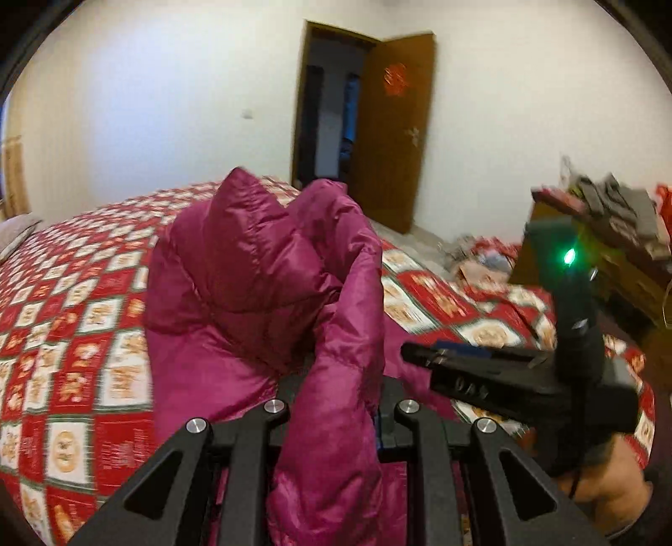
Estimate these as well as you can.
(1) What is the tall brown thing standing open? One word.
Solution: Door
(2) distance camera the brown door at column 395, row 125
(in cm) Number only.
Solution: 200.9
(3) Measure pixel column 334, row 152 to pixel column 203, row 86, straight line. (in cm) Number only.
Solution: 272.1
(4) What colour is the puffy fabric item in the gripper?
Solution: Purplish pink
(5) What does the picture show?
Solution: A black gripper holds a shiny, puffy garment over a bed with a patterned cover, in a white-walled room with an open door and a hand holding another black device on the right.
